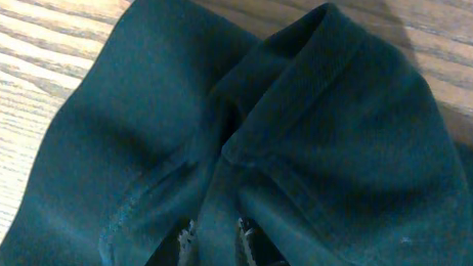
Prompt: What is the remaining forward travel for the fingers to reach the compactly black T-shirt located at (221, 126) (millimetres)? Digits only.
Response: 59

Prompt: Please tell me how far I should go up or down in the end effector's frame to center on the compactly black T-shirt. Give it in millimetres.
Response: up by 4

